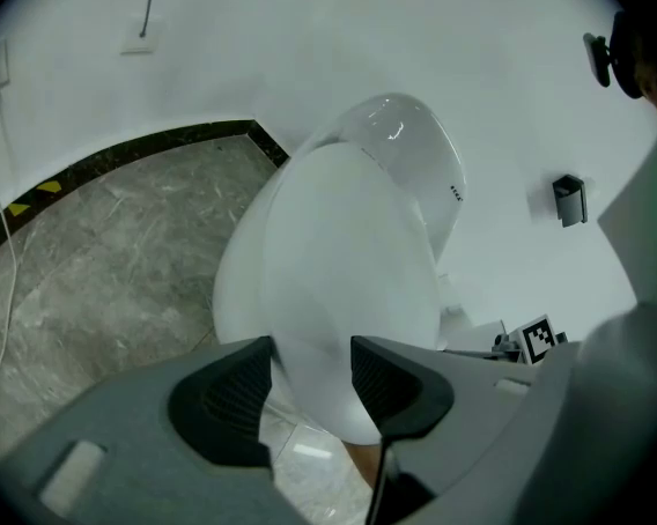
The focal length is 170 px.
Find the depth of the spot at pixel x=223, y=202. Use inches. A rough figure will do.
Answer:
22
Which of the spot at pixel x=436, y=396 or the spot at pixel x=224, y=196 is the shorter distance from the camera?
Answer:
spot at pixel x=436, y=396
Please report the distance between the lens and the spot at pixel x=206, y=167. Use inches. A rough figure will do.
Answer:
21
